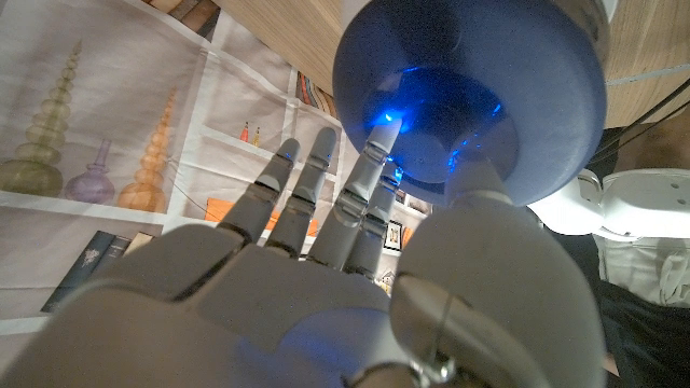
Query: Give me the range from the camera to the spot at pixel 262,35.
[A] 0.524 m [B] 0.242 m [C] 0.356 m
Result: [A]
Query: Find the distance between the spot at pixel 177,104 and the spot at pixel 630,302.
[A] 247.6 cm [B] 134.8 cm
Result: [B]
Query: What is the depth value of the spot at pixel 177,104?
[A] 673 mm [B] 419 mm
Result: [B]
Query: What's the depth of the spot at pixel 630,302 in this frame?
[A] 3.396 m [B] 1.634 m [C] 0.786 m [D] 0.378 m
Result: [C]
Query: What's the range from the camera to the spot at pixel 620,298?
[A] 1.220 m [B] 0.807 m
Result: [B]
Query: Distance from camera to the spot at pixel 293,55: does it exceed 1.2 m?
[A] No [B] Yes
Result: [A]
